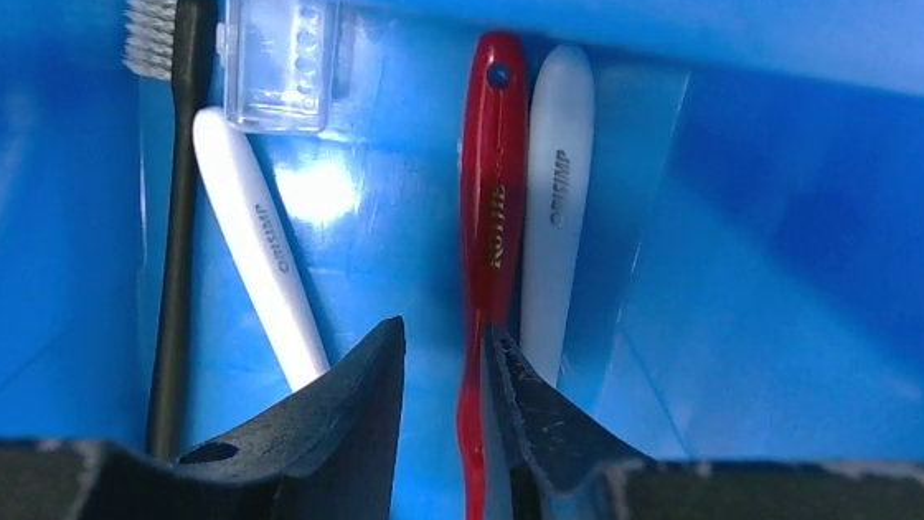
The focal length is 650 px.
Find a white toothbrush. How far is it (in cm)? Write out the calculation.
Pixel: (563, 98)
Endpoints: (527, 214), (583, 217)
Apparent size = sqrt((583 - 527)^2 + (217 - 214)^2) = 56 px
True size: about 1.3 cm
Distance = focal length * true size / apparent size = 650 * 1.3 / 56 = 15.1 cm
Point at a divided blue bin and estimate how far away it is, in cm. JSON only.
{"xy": [787, 289], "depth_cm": 10.8}
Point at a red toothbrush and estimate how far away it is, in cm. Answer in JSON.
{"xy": [497, 98], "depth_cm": 13.8}
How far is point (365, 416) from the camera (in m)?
0.090
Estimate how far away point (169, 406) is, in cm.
17.0
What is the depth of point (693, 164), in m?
0.144
